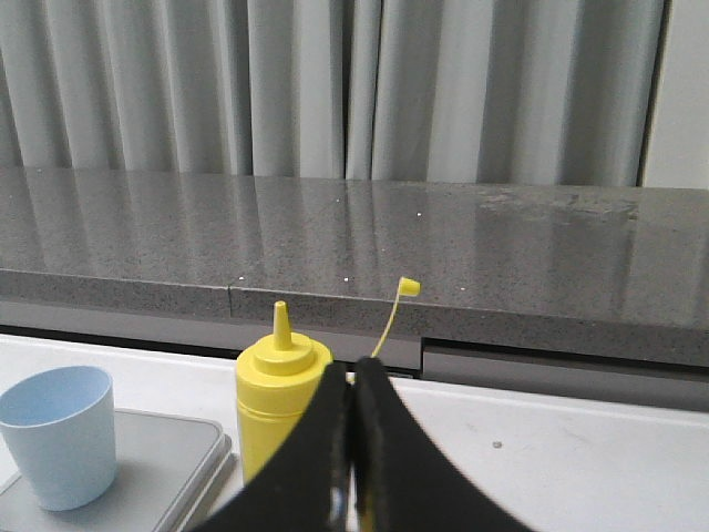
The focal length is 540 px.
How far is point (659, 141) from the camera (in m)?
1.03
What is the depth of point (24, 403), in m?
0.40
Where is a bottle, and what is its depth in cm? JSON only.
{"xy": [279, 370], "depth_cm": 32.6}
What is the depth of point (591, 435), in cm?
52.0
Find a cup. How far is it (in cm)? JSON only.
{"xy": [72, 396], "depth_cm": 42.3}
